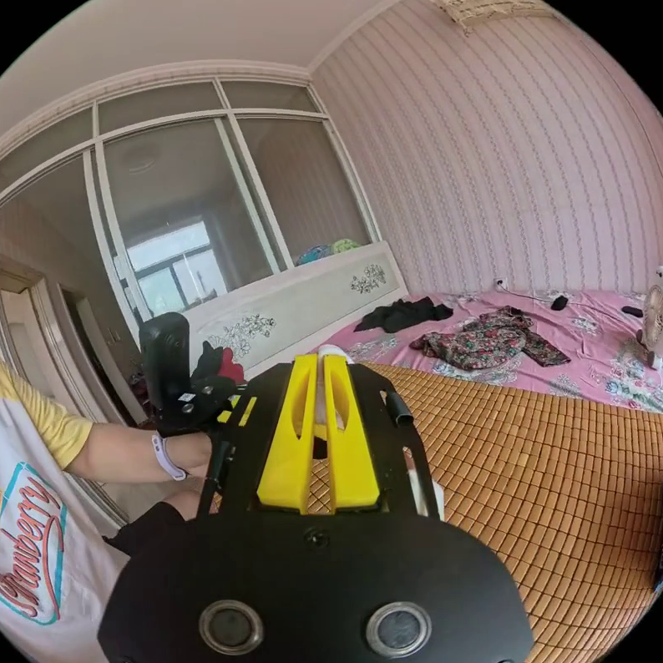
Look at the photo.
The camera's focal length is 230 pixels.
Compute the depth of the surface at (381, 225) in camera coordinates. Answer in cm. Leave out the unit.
176.5

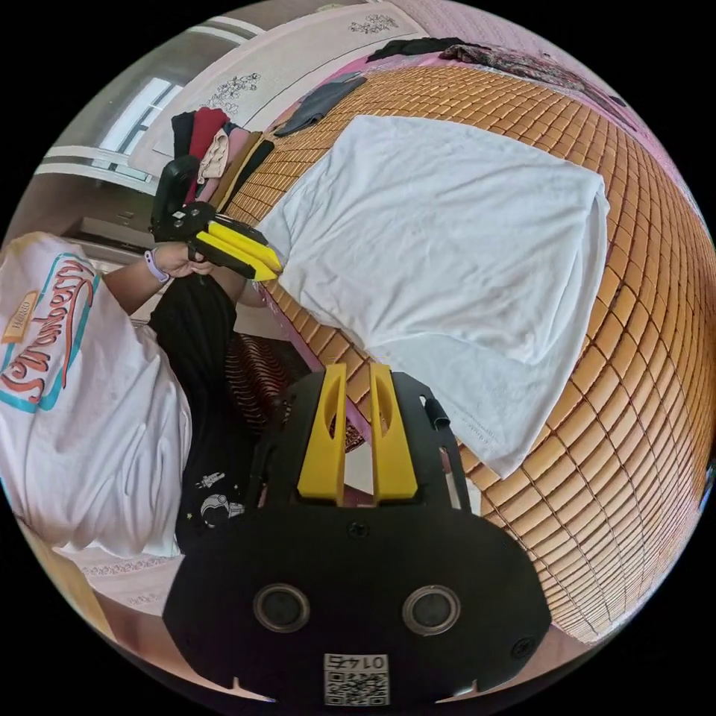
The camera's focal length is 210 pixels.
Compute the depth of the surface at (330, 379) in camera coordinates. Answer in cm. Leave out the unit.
10.2

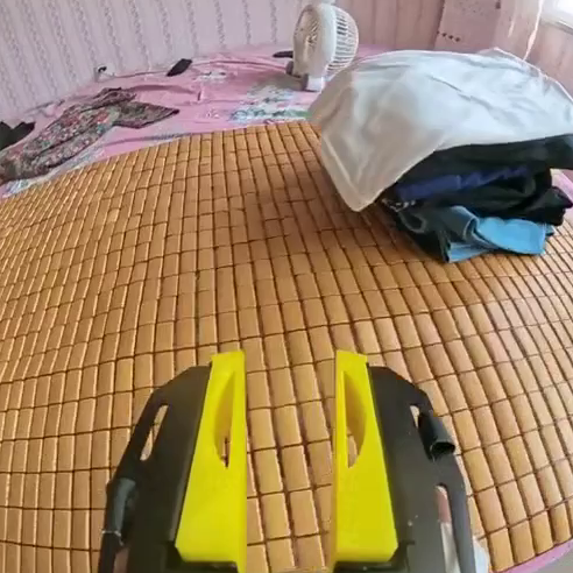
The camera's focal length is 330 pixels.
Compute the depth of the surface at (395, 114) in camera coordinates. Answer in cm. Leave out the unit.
29.4

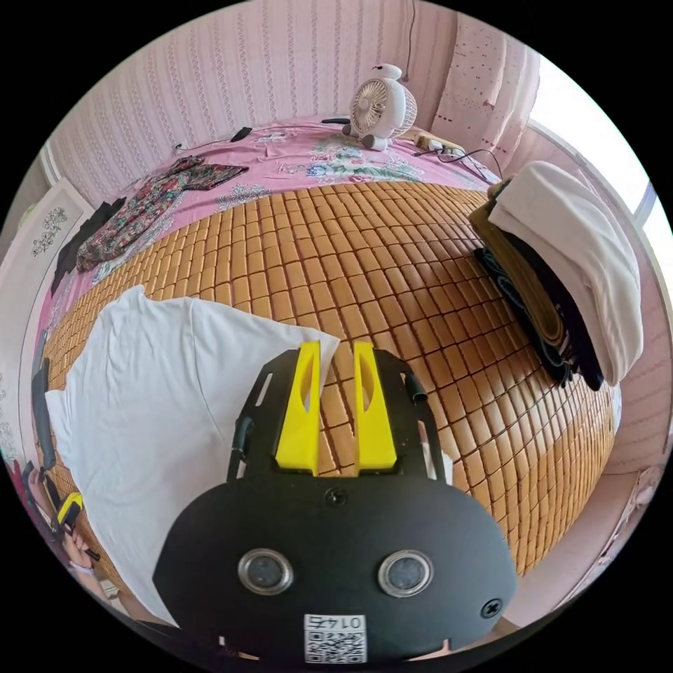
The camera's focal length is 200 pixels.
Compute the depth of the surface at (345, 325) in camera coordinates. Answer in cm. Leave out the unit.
18.8

